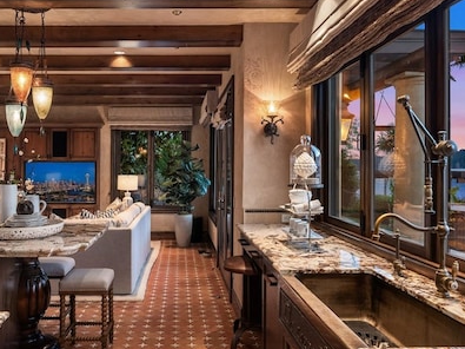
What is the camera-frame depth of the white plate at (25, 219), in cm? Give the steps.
Edges: (4, 222), (47, 221)
Physical span across the view ≈ 30.8 cm
Span in the image = sqrt((47 - 4)^2 + (222 - 221)^2) = 43 px
Focal length ≈ 420 px
Distance = focal length * physical span / span in the image = 420 * 30.8 / 43 = 300.8 cm
